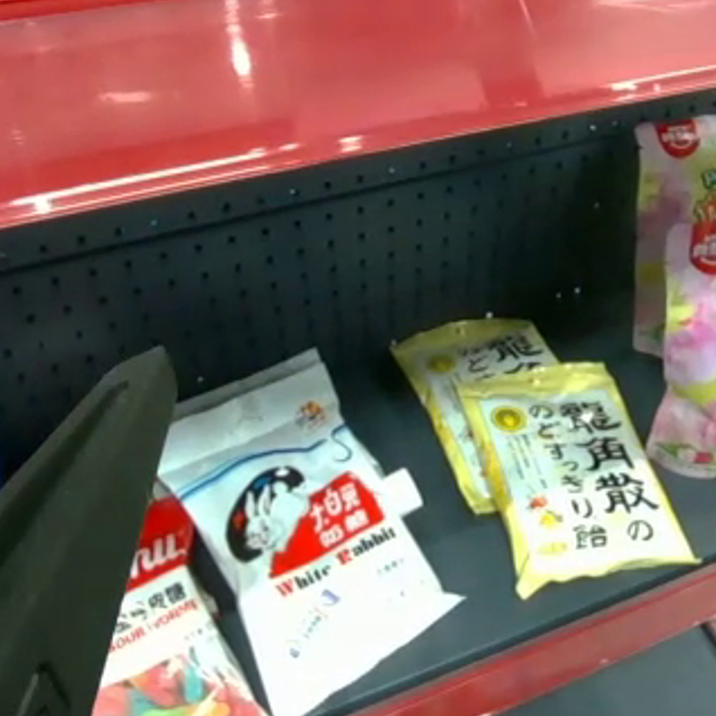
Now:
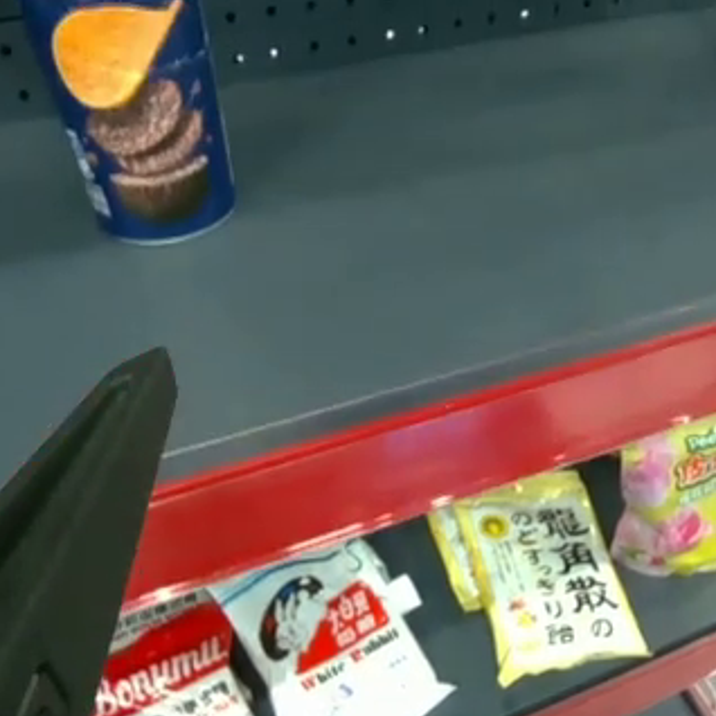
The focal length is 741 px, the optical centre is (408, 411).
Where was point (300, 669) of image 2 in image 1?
[275, 572]
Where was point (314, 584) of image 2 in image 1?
[293, 475]
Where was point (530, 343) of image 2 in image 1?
out of view
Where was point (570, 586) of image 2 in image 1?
[601, 483]
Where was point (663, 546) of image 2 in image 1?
[711, 436]
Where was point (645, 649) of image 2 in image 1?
[691, 556]
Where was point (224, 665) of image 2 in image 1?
[180, 564]
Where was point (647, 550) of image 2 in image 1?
[691, 444]
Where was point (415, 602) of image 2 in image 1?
[415, 502]
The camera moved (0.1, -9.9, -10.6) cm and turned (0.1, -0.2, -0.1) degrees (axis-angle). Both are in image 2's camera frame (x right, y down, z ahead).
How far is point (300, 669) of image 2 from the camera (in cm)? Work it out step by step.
In image 1: (275, 572)
Lens distortion: small
Without the rotation = (275, 572) rotated by (-0.1, 0.2, 0.1) degrees = (277, 573)
Parallax in y = 573 - 669 = -96 px
Pixels from centre = 573 - 411 = 162 px
Depth = (focal length * move down - pixels from centre * move ahead) / parallax = (741 * (-9.9) - 162 * (-10.6)) / (-96) = (-7335.9 - (-1717.2)) / (-96) = -5618.7 / (-96) = 58.5 cm
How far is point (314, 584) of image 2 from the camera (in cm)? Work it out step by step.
In image 1: (293, 475)
Lens distortion: small
Without the rotation = (293, 475) rotated by (-0.1, 0.2, 0.1) degrees = (296, 476)
Parallax in y = 476 - 584 = -108 px
Pixels from centre = 476 - 411 = 65 px
Depth = (focal length * move down - pixels from centre * move ahead) / parallax = (741 * (-9.9) - 65 * (-10.6)) / (-108) = (-7335.9 - (-689)) / (-108) = -6646.9 / (-108) = 61.5 cm
